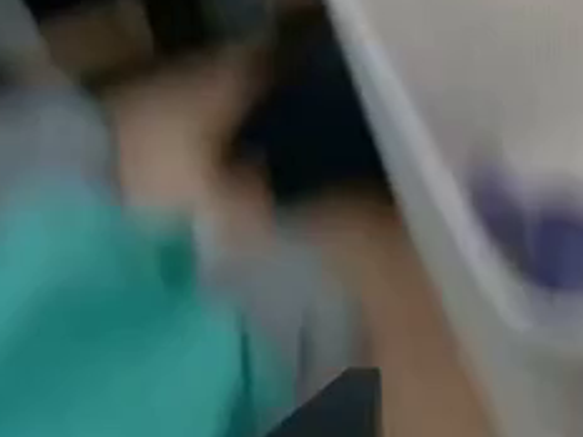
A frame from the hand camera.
Question: Which of these is closer to the viewer: pixel (292, 390) or pixel (237, 222)?
Answer: pixel (292, 390)

Question: If I'm looking through this camera, how far away is pixel (564, 224)? Round it. Spell it out.
Answer: forty centimetres

Question: Calculate the distance from pixel (124, 51) to pixel (116, 372). Round it. Spell it out.
Answer: forty-one centimetres

Question: hey which is further back, pixel (116, 372) or pixel (124, 51)
Answer: pixel (124, 51)

Question: What's the z-distance of pixel (81, 13) from the camera? Round it. Spell it out.
Answer: eighty-one centimetres

Question: What's the depth of pixel (373, 187) in this frame? Round it. Spell it out.
Answer: fifty-four centimetres

